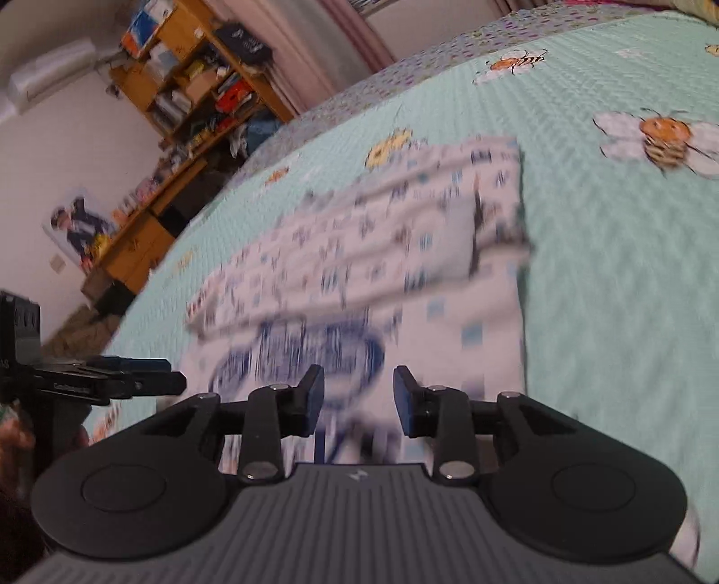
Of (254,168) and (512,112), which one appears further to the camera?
(254,168)

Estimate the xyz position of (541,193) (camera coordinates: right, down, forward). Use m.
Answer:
(0.135, -0.072, 0.216)

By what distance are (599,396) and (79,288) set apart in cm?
226.4

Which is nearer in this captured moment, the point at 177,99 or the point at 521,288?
the point at 521,288

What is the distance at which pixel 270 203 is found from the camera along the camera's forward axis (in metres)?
0.62

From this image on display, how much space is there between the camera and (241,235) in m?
0.60

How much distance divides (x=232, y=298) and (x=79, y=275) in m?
1.92

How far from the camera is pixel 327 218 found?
1.265 ft

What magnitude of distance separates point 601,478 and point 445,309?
0.504 feet

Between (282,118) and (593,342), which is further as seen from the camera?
(282,118)

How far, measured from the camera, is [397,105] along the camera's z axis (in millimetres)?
623

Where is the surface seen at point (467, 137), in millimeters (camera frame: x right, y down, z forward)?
(123, -177, 344)

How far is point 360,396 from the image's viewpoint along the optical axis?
0.19 m

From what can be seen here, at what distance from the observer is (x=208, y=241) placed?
73.5 centimetres

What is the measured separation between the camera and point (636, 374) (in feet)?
0.35

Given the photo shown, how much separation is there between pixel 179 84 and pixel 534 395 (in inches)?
108.54

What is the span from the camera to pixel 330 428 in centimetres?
18.4

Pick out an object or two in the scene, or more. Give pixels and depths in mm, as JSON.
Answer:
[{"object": "wooden cluttered bookshelf", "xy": [189, 86], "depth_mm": 1864}]
